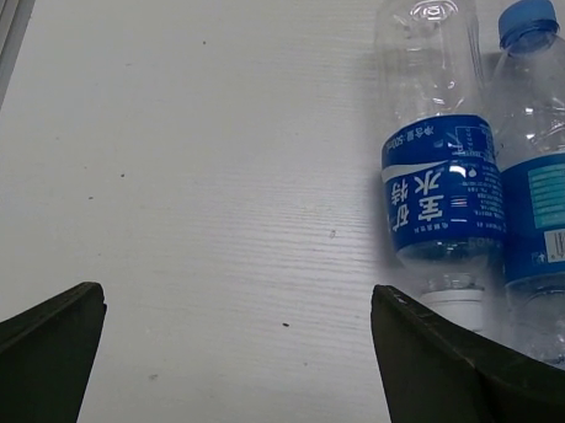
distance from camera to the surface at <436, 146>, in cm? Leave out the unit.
26.2

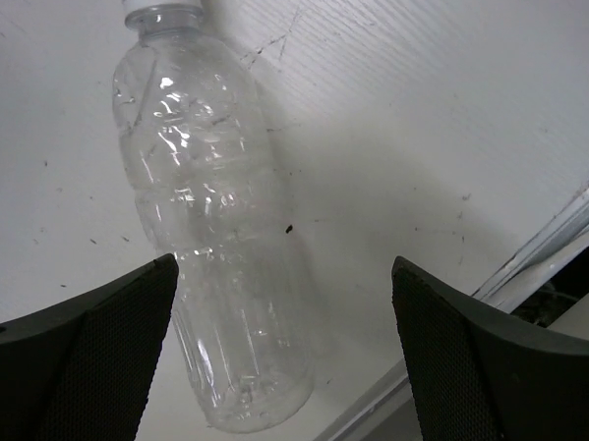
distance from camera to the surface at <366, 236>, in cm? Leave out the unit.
20.7

